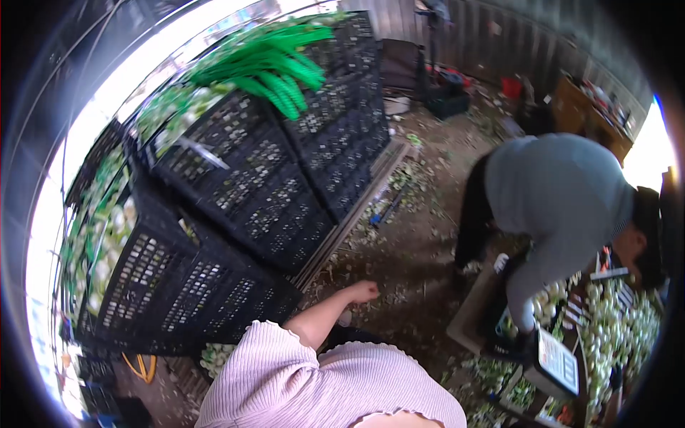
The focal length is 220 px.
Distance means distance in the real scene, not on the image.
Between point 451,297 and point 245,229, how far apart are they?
4.347 feet

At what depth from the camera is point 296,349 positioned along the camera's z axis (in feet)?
0.744

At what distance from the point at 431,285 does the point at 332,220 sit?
2.704ft

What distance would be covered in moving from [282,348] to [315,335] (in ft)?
0.571

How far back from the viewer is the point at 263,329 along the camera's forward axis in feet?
0.693

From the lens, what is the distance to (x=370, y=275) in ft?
4.973

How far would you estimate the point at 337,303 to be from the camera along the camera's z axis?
1.531 ft

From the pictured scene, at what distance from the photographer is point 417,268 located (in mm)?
1454

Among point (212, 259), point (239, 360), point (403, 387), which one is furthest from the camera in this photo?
point (212, 259)

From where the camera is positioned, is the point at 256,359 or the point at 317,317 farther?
the point at 317,317

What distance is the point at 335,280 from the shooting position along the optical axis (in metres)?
1.565

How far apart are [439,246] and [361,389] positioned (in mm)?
1500

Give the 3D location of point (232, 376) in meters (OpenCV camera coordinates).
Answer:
(-0.090, 0.131, 0.136)

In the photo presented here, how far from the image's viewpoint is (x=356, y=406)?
0.152 metres

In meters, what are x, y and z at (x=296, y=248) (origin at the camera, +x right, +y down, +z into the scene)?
(-0.265, 0.168, 1.362)

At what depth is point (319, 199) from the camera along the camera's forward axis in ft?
4.236

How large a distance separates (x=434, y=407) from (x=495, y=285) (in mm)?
983

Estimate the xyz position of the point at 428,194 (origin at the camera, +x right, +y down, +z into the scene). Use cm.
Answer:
(74.0, -22.5, 172.9)

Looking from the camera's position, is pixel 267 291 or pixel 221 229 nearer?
pixel 221 229

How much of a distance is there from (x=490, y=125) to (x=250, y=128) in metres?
2.568

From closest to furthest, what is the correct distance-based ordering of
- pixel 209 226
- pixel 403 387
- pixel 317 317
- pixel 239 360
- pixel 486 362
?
pixel 239 360
pixel 403 387
pixel 317 317
pixel 209 226
pixel 486 362

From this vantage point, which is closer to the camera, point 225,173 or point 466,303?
point 225,173

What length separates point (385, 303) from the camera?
54.06 inches
